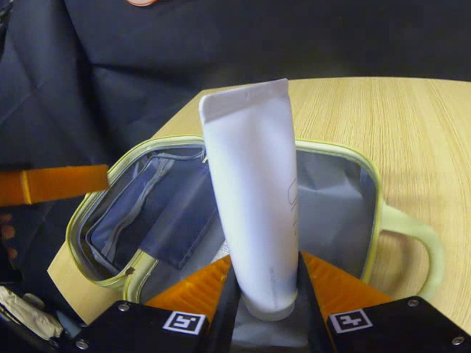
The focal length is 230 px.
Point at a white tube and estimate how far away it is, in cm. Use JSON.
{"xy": [253, 186], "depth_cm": 8.7}
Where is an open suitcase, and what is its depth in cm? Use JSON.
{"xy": [373, 178], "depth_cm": 21.1}
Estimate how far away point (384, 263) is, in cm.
19.4
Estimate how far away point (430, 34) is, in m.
0.31
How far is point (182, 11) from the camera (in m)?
0.44
